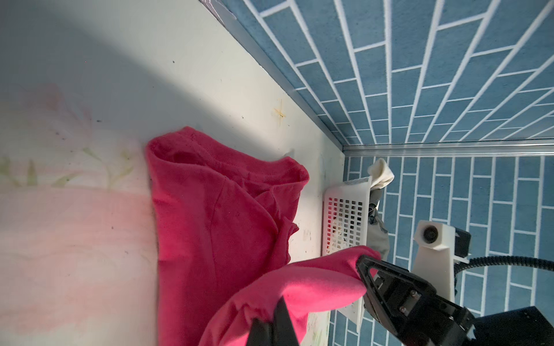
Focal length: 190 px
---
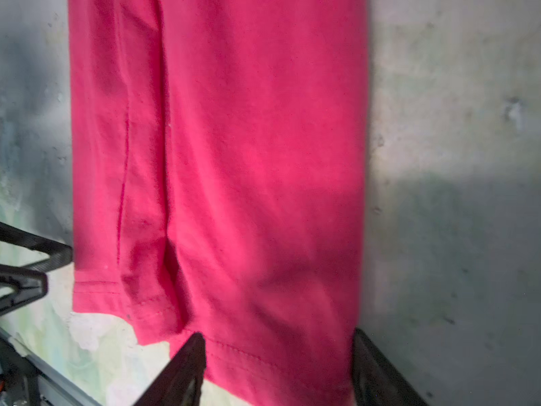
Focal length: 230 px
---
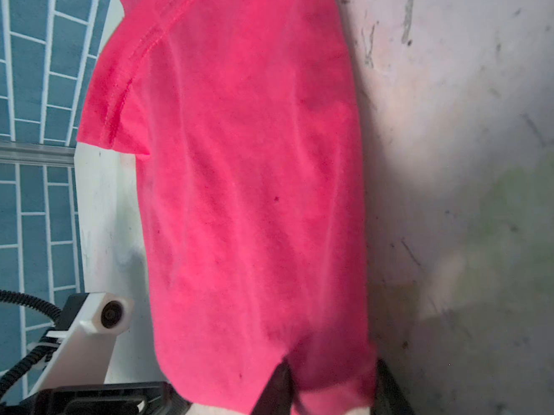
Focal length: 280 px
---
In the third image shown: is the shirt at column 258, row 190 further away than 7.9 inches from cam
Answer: no
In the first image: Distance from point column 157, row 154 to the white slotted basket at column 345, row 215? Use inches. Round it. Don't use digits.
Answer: sixteen inches
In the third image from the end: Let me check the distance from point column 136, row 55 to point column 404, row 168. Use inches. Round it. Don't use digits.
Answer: thirty inches
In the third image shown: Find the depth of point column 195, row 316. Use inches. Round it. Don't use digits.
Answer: six inches
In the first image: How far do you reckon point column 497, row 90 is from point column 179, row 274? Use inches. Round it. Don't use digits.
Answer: twenty inches
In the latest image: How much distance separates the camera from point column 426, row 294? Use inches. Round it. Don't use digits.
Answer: three inches
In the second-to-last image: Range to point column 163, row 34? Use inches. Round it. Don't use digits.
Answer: five inches
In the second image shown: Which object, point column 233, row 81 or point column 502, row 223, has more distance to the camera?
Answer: point column 233, row 81
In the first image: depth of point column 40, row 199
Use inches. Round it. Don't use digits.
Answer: four inches
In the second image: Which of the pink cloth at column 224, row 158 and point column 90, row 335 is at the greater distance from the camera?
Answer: point column 90, row 335
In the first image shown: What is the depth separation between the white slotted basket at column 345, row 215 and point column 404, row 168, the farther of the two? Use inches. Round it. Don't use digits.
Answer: eight inches
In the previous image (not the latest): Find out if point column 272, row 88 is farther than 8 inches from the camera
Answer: no
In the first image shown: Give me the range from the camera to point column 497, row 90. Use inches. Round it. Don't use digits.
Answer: twelve inches
